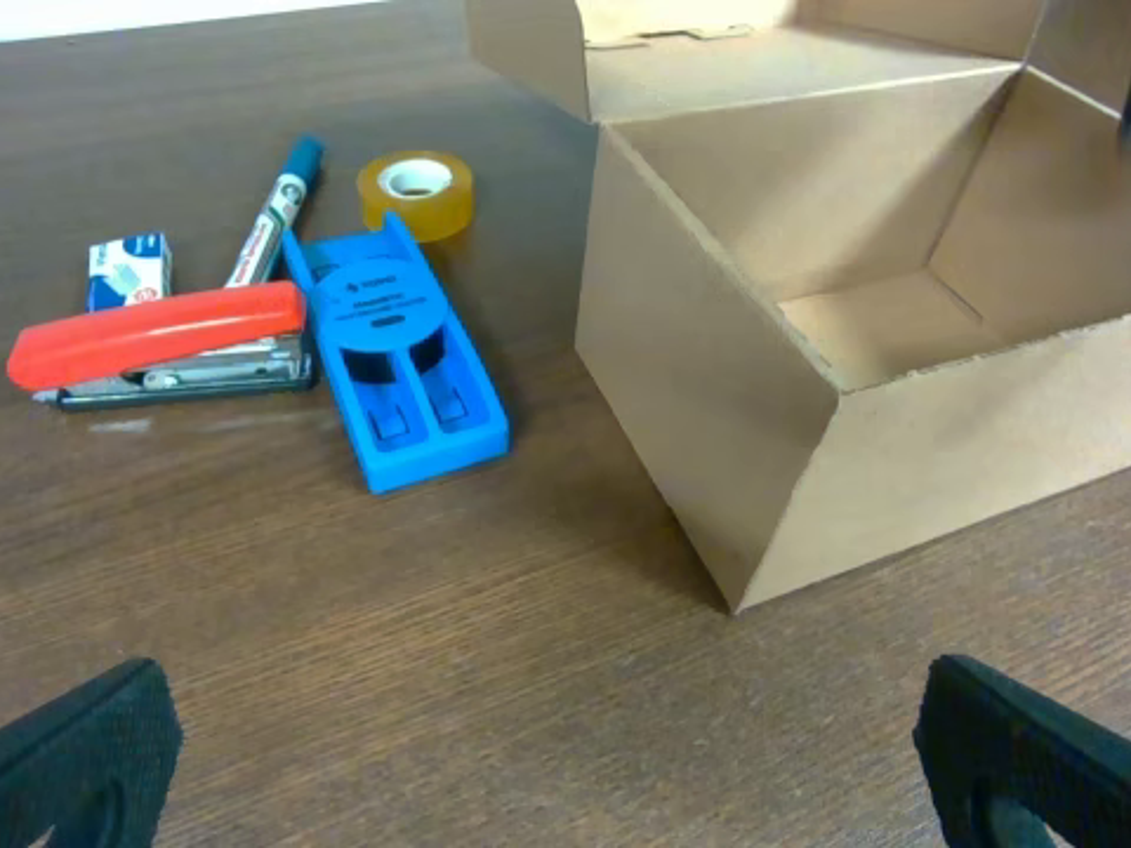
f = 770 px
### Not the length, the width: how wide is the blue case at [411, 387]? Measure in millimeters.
52

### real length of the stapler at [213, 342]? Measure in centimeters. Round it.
10

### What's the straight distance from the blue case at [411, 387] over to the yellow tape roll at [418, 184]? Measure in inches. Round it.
6

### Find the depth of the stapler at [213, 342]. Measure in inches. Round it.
11

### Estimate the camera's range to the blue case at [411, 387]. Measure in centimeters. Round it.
28

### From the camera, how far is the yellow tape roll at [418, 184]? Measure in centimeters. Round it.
37

